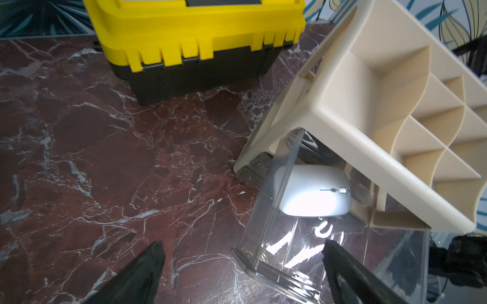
**Suppose a robot drags the silver-grey mouse a little to the left. Relative to the image, is that toward the centre or away from the centre?**
Toward the centre

**Which side edge of the image, right or left, would the silver-grey mouse reach if pushed sideways along the longest route out?**
Left

**Is the beige organiser near [391, 102] closer to the image's left edge than to its right edge?**
No

